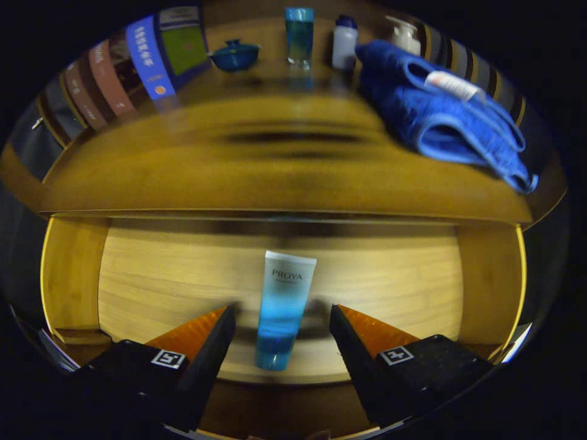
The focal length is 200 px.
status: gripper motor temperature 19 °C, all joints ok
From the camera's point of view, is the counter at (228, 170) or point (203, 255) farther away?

point (203, 255)

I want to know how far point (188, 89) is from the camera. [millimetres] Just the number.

168

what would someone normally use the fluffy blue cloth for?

it's normally used for drying or wiping things.

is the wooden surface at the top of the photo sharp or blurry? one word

blurry

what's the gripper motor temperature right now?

the gripper motor is at 19 °C.

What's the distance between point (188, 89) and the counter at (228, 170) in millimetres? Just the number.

192

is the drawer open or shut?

it's open

